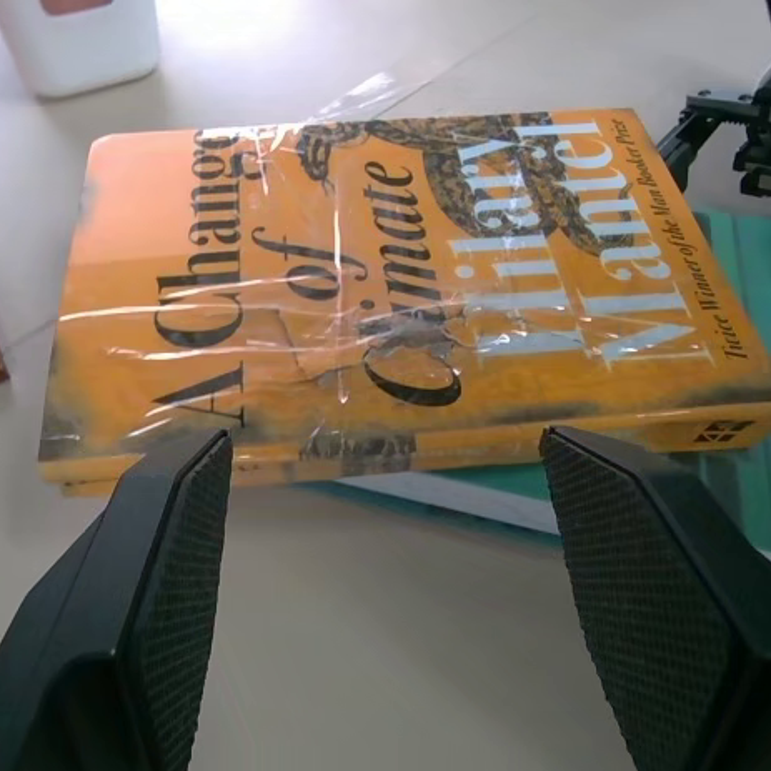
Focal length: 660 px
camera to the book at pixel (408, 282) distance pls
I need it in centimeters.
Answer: 24.6 cm.
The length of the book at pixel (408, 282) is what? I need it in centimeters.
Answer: Roughly 24.6 cm at its longest.
